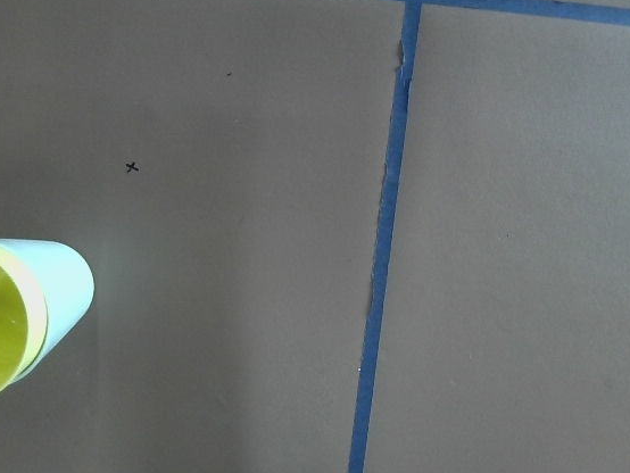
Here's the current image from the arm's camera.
The range from the camera to the spot at (99, 307) is 34 centimeters.
Relative to the camera, the spot at (278, 273) sits at a depth of 34 centimeters.
In camera coordinates, the spot at (577, 407) has a depth of 35 centimeters.
The depth of the spot at (11, 260) is 24 centimeters.
The spot at (475, 233) sits 34 centimeters from the camera.
The estimated depth of the spot at (304, 152) from the camera is 33 centimeters.
The spot at (459, 235) lies at roughly 34 centimeters from the camera.
